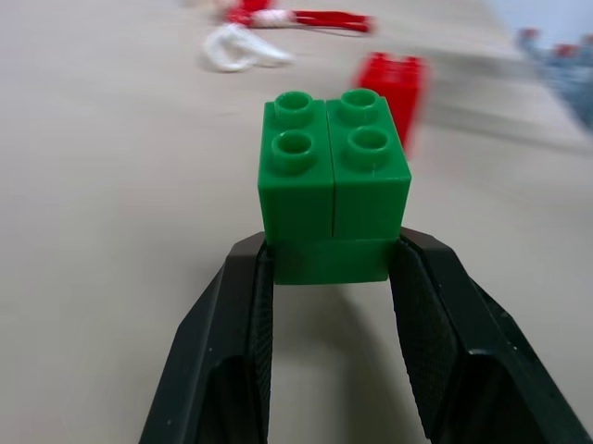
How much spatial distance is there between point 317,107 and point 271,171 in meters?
0.03

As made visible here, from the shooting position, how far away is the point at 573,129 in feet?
0.71

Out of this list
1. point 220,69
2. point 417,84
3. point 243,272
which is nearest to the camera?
point 243,272

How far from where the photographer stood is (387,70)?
17.9 cm

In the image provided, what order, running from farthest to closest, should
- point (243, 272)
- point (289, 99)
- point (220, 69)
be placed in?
point (220, 69)
point (289, 99)
point (243, 272)

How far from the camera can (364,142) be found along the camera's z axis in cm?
8.7

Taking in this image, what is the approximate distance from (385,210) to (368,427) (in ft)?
0.17

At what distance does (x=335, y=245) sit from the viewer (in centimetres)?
9.2

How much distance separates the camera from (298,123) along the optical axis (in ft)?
0.31

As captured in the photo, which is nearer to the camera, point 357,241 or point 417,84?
point 357,241

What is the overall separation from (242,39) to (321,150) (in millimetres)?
266

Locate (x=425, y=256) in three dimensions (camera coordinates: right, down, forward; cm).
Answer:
(2.8, 0.8, 7.9)

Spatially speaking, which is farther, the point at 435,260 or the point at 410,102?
the point at 410,102

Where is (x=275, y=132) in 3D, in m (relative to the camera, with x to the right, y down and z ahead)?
(-0.006, -0.023, 0.094)

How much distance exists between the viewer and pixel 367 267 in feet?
0.32

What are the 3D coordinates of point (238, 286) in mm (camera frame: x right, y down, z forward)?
(-12, 13, 72)

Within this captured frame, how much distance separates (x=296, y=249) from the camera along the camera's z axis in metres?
0.09

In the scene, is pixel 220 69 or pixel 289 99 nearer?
pixel 289 99

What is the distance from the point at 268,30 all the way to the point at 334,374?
1.134 ft

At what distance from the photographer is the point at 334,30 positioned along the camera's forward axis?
36.2 cm

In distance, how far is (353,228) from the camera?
8.7cm

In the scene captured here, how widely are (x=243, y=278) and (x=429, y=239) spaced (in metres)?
0.05

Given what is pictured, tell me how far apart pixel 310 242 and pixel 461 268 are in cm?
3.5
